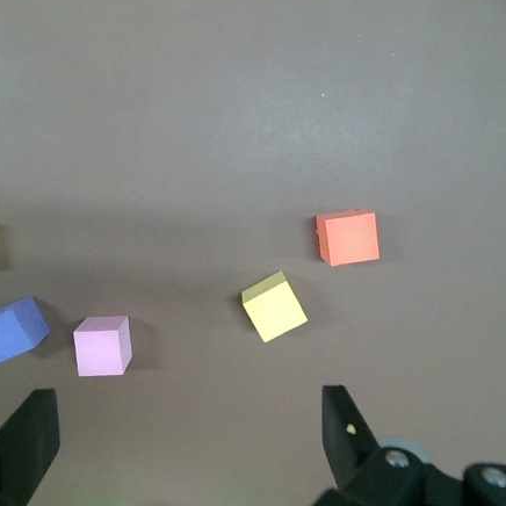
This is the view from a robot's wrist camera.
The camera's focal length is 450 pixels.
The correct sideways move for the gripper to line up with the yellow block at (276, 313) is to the right.
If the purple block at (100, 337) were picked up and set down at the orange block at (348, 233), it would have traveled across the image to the right.
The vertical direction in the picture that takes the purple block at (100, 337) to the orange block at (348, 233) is up.
